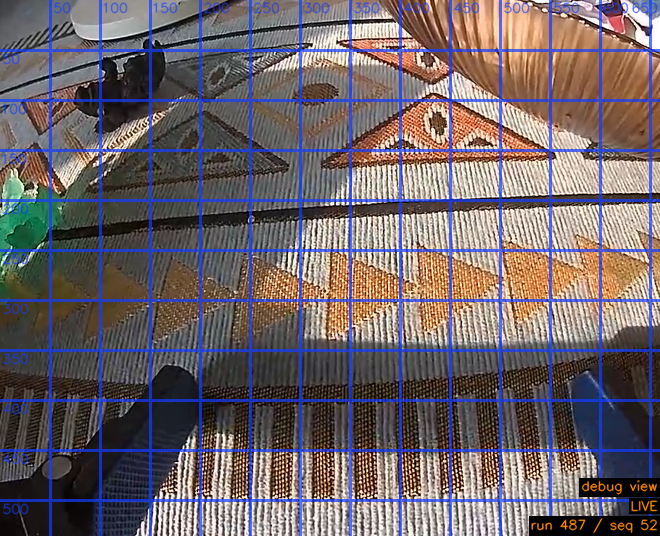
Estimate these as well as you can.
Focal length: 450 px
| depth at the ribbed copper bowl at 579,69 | 83 mm. |
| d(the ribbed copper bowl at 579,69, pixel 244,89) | 144 mm. |
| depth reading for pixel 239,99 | 182 mm. |
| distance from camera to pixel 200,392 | 117 mm. |
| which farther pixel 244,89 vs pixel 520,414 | Pixel 244,89. |
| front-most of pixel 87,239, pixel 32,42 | Pixel 87,239. |
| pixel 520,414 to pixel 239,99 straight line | 162 mm. |
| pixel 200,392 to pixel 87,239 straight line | 78 mm. |
